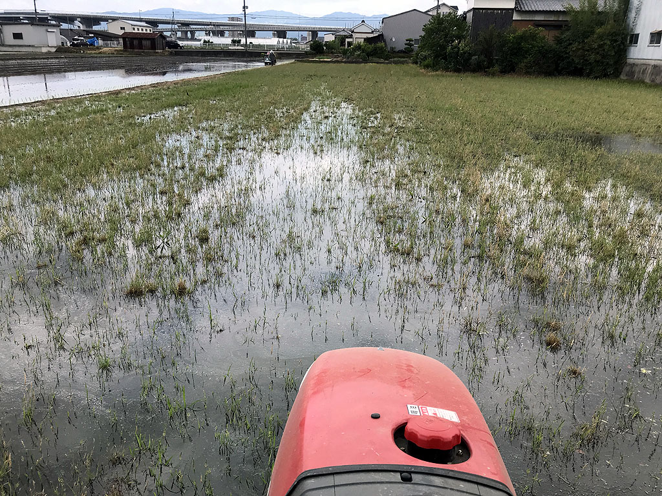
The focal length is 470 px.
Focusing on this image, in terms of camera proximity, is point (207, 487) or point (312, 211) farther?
point (312, 211)

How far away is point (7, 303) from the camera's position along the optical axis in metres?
4.20

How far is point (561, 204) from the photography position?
6.84 m

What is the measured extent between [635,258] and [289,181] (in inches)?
201

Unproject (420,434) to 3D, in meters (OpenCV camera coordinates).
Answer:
(0.34, 0.72, 1.80)

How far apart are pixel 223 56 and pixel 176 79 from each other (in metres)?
35.6

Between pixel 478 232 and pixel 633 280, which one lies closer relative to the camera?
pixel 633 280

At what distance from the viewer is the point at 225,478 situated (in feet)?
8.47

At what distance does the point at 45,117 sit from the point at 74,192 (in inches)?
290

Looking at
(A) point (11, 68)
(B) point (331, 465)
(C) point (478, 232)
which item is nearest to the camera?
(B) point (331, 465)

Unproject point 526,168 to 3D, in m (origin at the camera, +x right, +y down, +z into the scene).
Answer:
(3.58, -1.45, 8.61)

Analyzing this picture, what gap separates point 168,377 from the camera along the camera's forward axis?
3.34 metres

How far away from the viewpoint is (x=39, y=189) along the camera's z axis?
275 inches

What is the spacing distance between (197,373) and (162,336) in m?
0.61

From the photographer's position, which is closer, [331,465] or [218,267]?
[331,465]

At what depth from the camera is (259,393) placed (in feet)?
10.6

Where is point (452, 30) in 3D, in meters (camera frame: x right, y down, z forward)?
(8.32, -14.85, 32.12)

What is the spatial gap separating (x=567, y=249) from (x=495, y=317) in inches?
72.7

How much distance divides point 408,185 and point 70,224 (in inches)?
193

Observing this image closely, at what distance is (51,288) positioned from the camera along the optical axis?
447cm

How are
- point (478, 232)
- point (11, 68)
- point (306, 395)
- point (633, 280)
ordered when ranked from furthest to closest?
point (11, 68), point (478, 232), point (633, 280), point (306, 395)

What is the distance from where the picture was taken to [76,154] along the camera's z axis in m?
8.88

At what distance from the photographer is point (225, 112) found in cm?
1485
